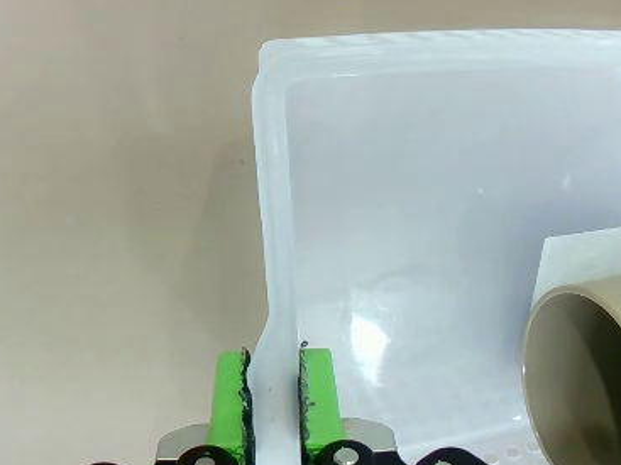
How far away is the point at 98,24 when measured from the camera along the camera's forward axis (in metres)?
0.202

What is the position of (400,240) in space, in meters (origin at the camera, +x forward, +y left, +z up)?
(0.219, -0.032, -0.003)

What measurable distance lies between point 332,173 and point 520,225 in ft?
0.279

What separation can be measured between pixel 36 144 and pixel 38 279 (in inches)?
2.32

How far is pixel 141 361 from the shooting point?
0.271 metres

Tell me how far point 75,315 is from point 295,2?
15.8cm

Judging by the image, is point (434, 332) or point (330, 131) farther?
point (434, 332)

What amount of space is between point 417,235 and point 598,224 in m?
0.086

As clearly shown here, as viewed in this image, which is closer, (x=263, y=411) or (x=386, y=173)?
(x=263, y=411)

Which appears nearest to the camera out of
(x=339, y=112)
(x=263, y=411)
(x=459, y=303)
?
(x=263, y=411)

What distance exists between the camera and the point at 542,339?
246 mm

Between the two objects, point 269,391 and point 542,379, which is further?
point 542,379

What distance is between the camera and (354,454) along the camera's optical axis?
10.6cm

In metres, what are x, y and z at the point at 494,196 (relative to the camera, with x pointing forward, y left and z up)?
(0.221, -0.069, 0.013)

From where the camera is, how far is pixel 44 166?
0.219 m

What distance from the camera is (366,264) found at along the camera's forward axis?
22.0cm

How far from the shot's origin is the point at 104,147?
0.222 m

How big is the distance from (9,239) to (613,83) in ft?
0.797

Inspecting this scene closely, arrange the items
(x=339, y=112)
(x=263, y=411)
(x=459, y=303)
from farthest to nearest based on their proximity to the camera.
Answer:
(x=459, y=303) → (x=339, y=112) → (x=263, y=411)

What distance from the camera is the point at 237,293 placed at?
26.4 centimetres

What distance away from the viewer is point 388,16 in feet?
0.726

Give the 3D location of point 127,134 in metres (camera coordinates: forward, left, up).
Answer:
(0.222, 0.069, 0.037)

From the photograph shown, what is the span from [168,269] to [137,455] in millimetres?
114
